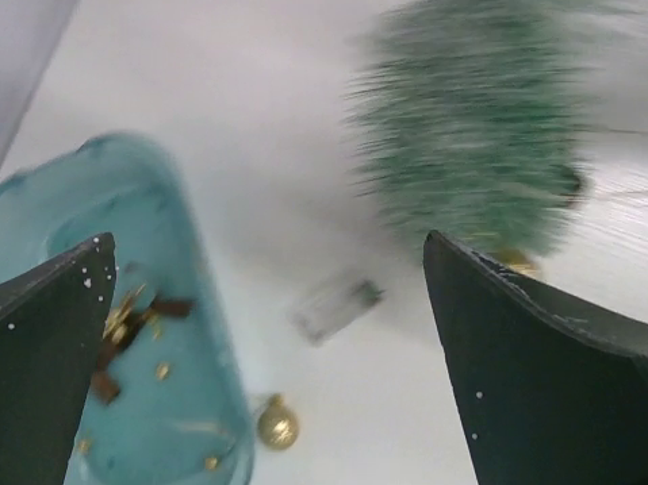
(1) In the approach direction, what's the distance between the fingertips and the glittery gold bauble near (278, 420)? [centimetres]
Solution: 5.3
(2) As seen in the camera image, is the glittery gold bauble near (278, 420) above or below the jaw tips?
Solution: below
